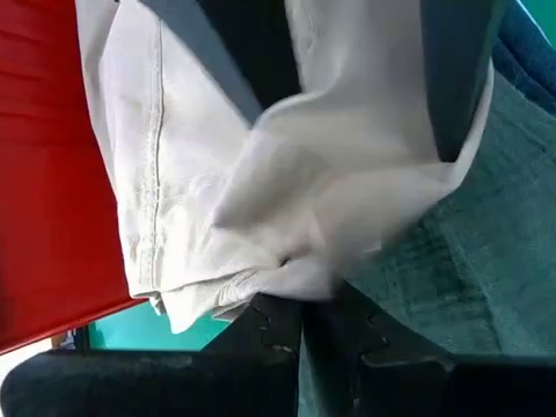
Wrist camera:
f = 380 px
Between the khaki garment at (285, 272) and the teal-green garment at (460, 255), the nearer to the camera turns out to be the khaki garment.
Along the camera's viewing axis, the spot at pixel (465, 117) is three inches out.
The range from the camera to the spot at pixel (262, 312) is three inches.
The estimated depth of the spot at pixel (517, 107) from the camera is six inches.
